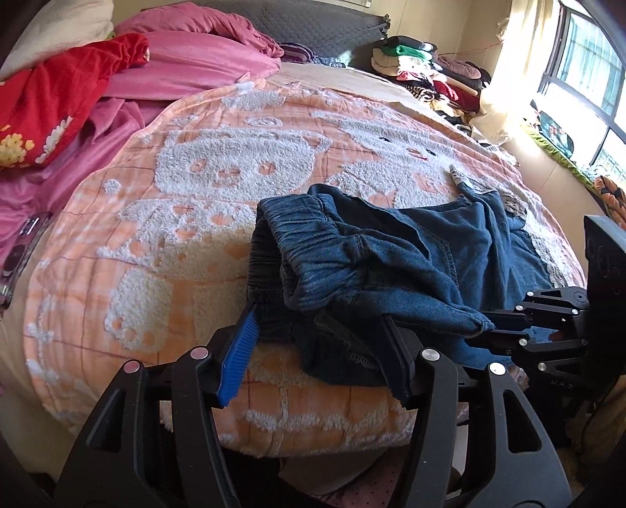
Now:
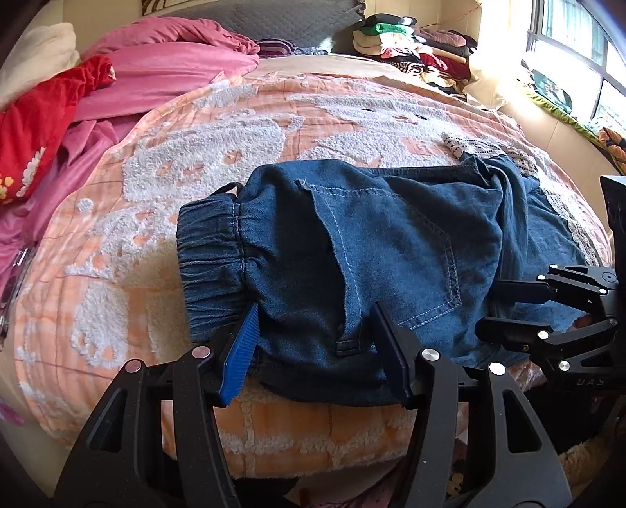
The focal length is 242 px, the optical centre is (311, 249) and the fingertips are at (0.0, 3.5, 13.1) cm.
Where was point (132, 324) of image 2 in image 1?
[176, 313]
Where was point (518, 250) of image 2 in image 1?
[503, 281]
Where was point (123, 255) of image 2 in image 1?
[166, 247]
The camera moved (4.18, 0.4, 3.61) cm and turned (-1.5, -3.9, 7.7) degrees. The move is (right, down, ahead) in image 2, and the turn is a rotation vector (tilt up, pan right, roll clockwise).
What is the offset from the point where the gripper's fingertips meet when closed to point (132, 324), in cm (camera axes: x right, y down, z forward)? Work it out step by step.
Same point in image 1: (176, 313)
Lens distortion: too large to triangulate
Depth ≈ 12.6 cm
Right of the camera ≈ -12.3 cm
Down from the camera ≈ 5.2 cm
From the fingertips = (right, down, depth) - fingertips = (-12.3, 5.2, 12.6) - (0.0, 3.5, 13.1) = (-12.3, 1.7, -0.5) cm
Is that point where the fingertips would close? no
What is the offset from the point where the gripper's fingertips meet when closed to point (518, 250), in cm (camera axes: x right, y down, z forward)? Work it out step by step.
Same point in image 1: (503, 281)
Lens distortion: too large to triangulate
Depth ≈ 16.0 cm
Right of the camera ≈ 18.8 cm
Down from the camera ≈ 0.1 cm
From the fingertips = (right, down, depth) - fingertips = (18.8, 0.1, 16.0) - (0.0, 3.5, 13.1) = (18.8, -3.4, 2.9) cm
Is that point where the fingertips would close? no
